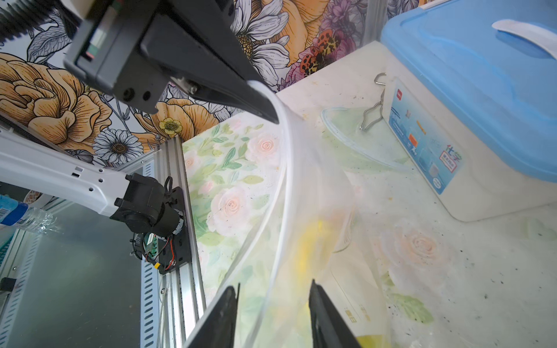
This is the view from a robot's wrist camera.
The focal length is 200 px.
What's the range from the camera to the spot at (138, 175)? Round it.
Around 36 centimetres.

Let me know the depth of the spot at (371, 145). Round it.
I'd estimate 43 centimetres.

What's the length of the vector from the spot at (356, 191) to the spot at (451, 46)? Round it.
It comes to 24 centimetres.

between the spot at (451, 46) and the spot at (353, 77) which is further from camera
The spot at (353, 77) is further.

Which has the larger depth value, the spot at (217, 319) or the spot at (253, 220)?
The spot at (253, 220) is deeper.

